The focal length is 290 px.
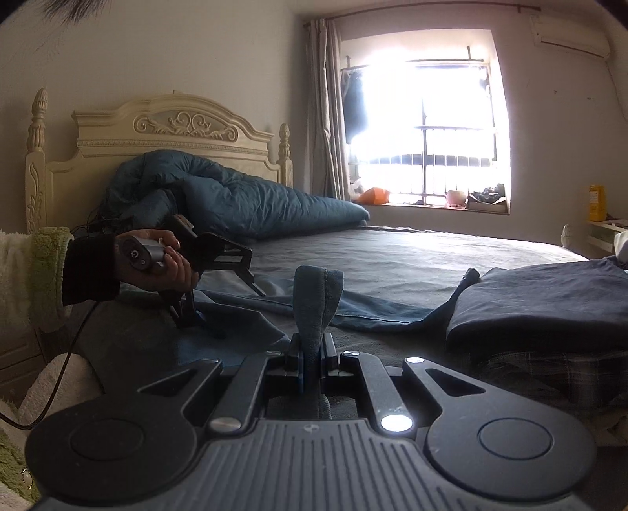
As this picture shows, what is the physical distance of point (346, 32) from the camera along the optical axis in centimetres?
204.2

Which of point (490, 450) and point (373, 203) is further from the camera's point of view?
point (373, 203)

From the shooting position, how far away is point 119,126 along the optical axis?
3.307 ft

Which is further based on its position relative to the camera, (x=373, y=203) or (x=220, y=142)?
(x=373, y=203)

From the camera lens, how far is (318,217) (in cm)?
142.3

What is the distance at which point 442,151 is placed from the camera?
7.234 ft

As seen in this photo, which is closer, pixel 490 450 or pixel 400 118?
pixel 490 450

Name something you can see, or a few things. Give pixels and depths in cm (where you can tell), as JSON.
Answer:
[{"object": "grey bed sheet", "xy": [393, 256]}, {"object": "teal duvet", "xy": [236, 197], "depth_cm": 110.3}, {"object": "bright window", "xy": [424, 130]}, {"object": "cream headboard", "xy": [157, 130], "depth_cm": 119.1}]

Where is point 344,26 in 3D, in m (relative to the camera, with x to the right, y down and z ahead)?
(0.307, -2.222, 2.033)

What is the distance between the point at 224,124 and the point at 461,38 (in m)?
2.139

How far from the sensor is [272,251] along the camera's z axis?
3.446ft

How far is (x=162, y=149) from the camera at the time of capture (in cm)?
116.8

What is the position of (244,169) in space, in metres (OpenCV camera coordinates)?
(-0.428, -0.608, 1.759)

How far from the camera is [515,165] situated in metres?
1.673

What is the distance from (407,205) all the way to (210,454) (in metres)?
2.442

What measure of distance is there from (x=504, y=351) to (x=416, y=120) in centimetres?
256.0

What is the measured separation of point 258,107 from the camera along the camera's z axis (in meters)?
1.841

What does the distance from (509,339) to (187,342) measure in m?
0.397
